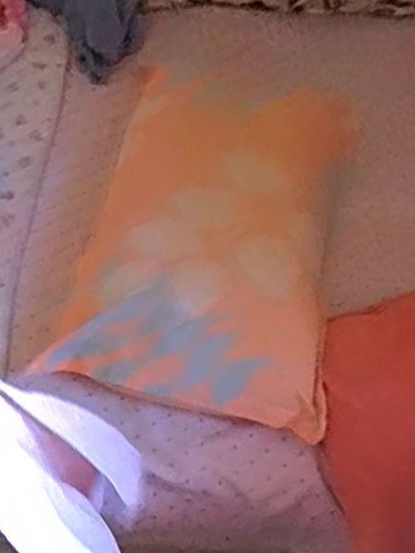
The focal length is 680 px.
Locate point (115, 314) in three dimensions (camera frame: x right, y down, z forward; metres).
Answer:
(-0.125, 0.053, 0.918)

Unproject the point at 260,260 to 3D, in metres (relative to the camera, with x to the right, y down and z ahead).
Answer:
(0.073, -0.020, 0.973)

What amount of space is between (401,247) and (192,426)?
0.45 m

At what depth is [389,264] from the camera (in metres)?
1.10

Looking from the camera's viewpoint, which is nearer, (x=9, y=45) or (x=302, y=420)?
(x=302, y=420)

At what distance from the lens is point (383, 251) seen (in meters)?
1.11

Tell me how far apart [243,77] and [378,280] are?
1.463ft

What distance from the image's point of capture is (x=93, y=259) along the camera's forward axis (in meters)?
1.00

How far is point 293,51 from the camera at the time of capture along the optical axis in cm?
130.4

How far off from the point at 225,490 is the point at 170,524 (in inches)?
3.80

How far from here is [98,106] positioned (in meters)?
1.23

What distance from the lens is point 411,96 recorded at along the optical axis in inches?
50.40

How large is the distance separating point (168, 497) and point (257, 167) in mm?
535

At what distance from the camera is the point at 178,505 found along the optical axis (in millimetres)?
897

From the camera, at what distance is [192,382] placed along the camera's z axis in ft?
2.98

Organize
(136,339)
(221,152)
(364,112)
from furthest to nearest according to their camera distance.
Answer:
1. (364,112)
2. (221,152)
3. (136,339)

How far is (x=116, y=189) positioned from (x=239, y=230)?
0.701 feet

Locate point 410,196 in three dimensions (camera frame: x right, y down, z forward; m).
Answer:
(0.332, -0.129, 1.165)

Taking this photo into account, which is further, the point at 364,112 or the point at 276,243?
the point at 364,112

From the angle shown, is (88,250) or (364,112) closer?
(88,250)

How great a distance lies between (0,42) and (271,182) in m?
0.59

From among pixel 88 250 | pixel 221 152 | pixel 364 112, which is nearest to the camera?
pixel 88 250

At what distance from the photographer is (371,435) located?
90.3 cm
